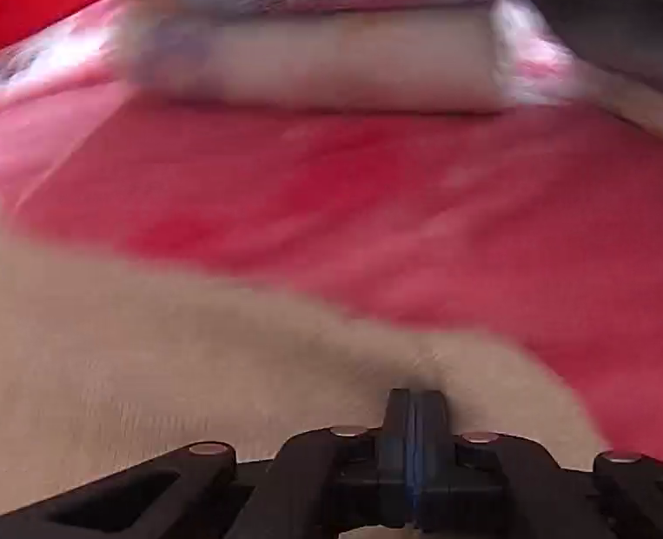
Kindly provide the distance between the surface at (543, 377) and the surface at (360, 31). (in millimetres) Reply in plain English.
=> The actual distance between the surface at (543, 377) and the surface at (360, 31) is close to 160 millimeters.
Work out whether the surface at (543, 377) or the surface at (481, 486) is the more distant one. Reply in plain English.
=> Between the surface at (543, 377) and the surface at (481, 486), the more distant from the lens is the surface at (543, 377).
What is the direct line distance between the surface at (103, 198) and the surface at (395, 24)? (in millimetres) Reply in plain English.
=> The estimated distance from the surface at (395, 24) to the surface at (103, 198) is 133 millimeters.
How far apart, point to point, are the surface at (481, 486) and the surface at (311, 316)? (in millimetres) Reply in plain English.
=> The distance of the surface at (481, 486) from the surface at (311, 316) is about 80 millimeters.
